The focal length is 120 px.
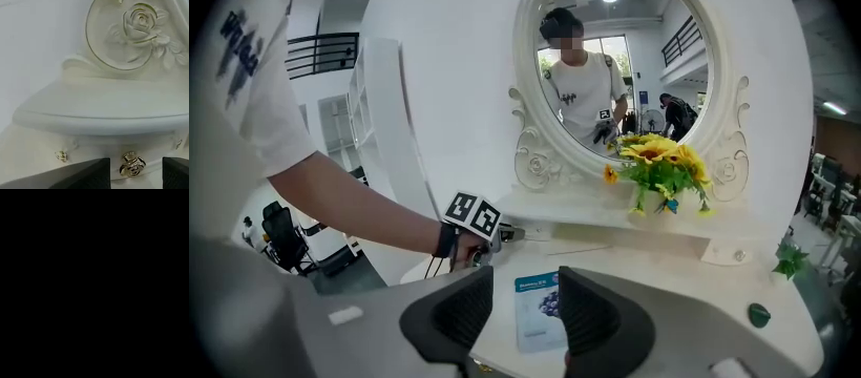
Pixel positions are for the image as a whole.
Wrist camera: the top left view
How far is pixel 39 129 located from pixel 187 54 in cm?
25.8

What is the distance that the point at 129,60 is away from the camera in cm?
18.5

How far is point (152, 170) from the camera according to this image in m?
0.114

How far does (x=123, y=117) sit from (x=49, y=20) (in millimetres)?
225

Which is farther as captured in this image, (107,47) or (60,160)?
(107,47)

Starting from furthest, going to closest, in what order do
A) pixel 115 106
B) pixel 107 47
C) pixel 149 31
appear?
pixel 107 47, pixel 149 31, pixel 115 106

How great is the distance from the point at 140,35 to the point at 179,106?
0.401 ft

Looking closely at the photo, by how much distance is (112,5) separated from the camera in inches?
6.24

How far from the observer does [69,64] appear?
191 mm

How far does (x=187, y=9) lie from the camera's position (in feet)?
0.447

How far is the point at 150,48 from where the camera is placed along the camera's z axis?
17.4 centimetres

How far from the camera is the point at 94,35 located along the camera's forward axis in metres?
0.173

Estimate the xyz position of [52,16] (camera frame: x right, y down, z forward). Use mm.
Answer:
(-84, -138, 201)

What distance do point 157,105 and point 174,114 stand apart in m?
0.020

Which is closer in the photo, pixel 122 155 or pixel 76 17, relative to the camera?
pixel 122 155

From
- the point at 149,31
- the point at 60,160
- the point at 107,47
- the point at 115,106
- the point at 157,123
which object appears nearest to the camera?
the point at 157,123

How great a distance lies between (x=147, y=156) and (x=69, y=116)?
0.294 ft

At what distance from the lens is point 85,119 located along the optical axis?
0.245 feet

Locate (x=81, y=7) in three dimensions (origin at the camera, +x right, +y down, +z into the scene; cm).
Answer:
(-3.1, -14.1, 17.7)

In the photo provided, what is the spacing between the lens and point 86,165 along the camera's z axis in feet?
0.286

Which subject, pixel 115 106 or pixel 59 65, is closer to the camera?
pixel 115 106

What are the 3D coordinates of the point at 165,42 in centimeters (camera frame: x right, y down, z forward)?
(11.9, -9.7, 17.2)

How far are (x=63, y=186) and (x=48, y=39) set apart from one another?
0.741 feet
